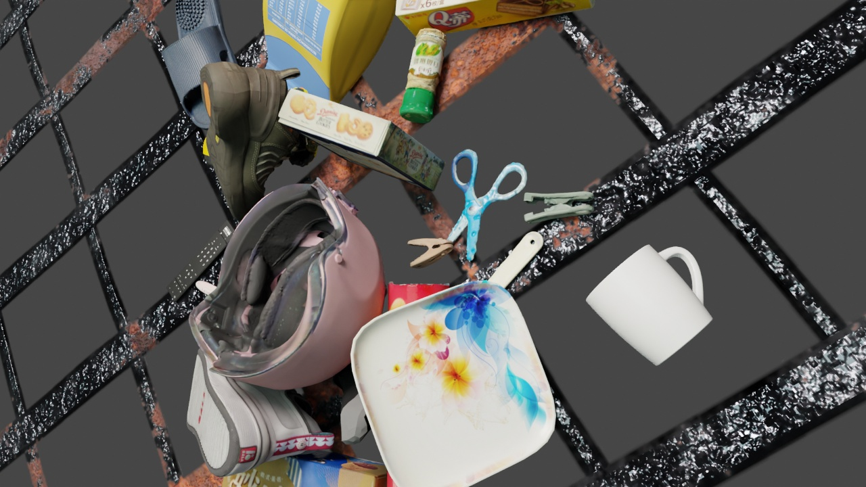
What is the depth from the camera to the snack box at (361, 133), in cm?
71.9
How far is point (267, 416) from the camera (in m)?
0.69
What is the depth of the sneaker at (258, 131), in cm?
79.2
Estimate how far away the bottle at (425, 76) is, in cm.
76.4
